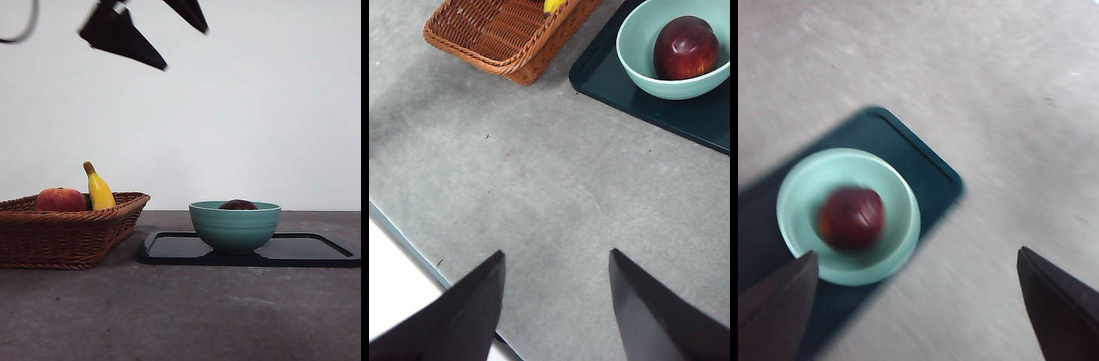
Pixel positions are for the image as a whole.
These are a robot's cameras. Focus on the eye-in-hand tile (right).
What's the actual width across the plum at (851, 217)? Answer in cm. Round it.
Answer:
6 cm
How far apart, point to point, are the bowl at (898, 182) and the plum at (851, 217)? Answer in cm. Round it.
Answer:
6 cm
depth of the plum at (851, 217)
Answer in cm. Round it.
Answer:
32 cm
